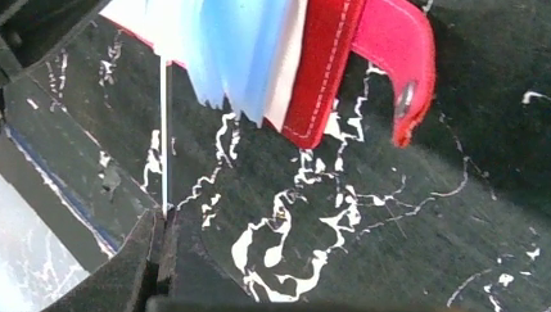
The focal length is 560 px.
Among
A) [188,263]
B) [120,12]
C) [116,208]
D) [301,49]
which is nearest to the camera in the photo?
[188,263]

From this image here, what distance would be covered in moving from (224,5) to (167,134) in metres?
0.09

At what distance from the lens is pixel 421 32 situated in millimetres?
152

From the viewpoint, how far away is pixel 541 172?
0.16m

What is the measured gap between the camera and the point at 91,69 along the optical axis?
28.1cm

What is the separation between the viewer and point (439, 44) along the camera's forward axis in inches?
6.39

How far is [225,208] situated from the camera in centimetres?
25.3

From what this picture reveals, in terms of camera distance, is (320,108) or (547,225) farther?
(320,108)

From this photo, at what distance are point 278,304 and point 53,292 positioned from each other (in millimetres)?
472

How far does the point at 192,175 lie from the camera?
26.0 cm

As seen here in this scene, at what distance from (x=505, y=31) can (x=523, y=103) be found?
19 mm

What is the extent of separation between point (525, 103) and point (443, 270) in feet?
0.21

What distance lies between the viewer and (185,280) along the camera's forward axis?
0.09 meters

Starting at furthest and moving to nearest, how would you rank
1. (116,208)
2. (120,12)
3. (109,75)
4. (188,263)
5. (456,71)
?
1. (116,208)
2. (109,75)
3. (120,12)
4. (456,71)
5. (188,263)

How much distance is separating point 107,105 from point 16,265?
0.29 m

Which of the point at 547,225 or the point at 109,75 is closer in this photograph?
the point at 547,225

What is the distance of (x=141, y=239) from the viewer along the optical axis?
0.11 meters

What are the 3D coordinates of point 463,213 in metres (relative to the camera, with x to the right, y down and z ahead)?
(0.056, 0.018, 0.179)

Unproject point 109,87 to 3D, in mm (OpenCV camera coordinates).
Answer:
(-85, -35, 277)

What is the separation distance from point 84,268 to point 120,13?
221 mm

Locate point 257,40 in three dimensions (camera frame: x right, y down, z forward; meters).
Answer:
(-0.006, -0.038, 0.183)

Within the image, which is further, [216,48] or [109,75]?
[109,75]

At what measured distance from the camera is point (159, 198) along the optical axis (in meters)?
0.29
